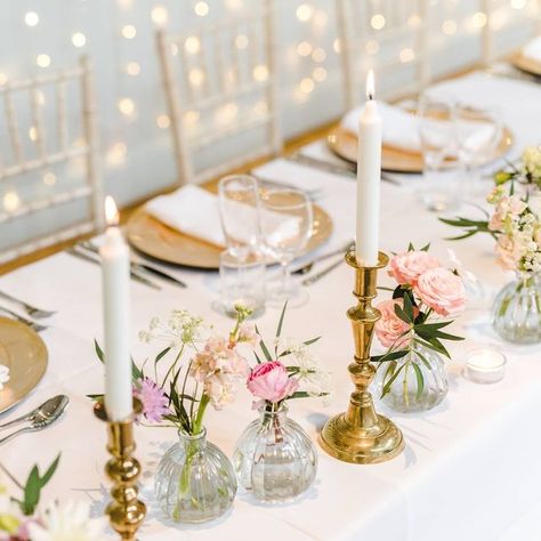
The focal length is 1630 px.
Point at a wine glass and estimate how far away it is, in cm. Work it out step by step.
Position in the image: (285, 239)
Edge pixels: (285, 187), (288, 305)
Size in pixels = sqrt((288 - 285)^2 + (305 - 187)^2) = 118 px
Actual size: about 16.0 cm
Depth = focal length * actual size / size in pixels = 1630 * 16.0 / 118 = 221.0 cm
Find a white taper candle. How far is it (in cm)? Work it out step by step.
Position in the image: (115, 317)
Edge pixels: (108, 196), (120, 420)
Size in pixels = sqrt((120 - 108)^2 + (420 - 196)^2) = 224 px
Actual size: about 20.6 cm
Depth = focal length * actual size / size in pixels = 1630 * 20.6 / 224 = 149.9 cm
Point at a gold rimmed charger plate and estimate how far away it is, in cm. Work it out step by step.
Position in the image: (194, 247)
Edge pixels: (128, 240), (331, 231)
Size in pixels = sqrt((331 - 128)^2 + (240 - 231)^2) = 203 px
Actual size: about 29.6 cm
Depth = focal length * actual size / size in pixels = 1630 * 29.6 / 203 = 237.7 cm
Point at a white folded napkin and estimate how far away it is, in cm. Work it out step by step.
Position in the image: (207, 216)
Edge pixels: (145, 206), (296, 229)
Size in pixels = sqrt((296 - 145)^2 + (229 - 206)^2) = 153 px
Actual size: about 22.8 cm
Depth = focal length * actual size / size in pixels = 1630 * 22.8 / 153 = 242.9 cm
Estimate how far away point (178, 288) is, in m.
2.27
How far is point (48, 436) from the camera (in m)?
1.93
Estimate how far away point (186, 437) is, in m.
1.76
